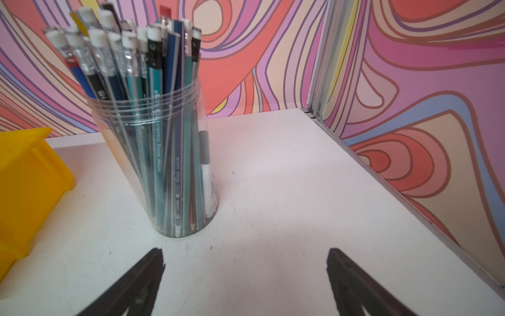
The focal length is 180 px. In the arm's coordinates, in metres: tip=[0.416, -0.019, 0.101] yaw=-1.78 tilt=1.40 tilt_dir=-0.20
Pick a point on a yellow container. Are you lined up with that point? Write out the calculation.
Yellow container: at (35, 176)
Spot straight below the gripper: (242, 314)
Offset right in the picture ≈ -0.245 m
Offset up in the picture ≈ 0.113 m
Picture right, in the arm's axes = (cos(yaw), sin(yaw)) = (cos(-1.78), sin(-1.78)) = (-0.208, -0.978)
Picture up, in the arm's axes = (-sin(yaw), cos(yaw)) = (0.978, -0.208)
Move = offset right × picture right + offset up × picture up = -0.245 × (-0.208, -0.978) + 0.113 × (0.978, -0.208) = (0.161, 0.216) m
Target = tip + move = (0.416, -0.019) + (0.161, 0.216) = (0.577, 0.197) m
Length of the move = √(0.161² + 0.216²) = 0.269 m
Lined up (within 0.02 m)? 0.269 ≥ 0.02, so no
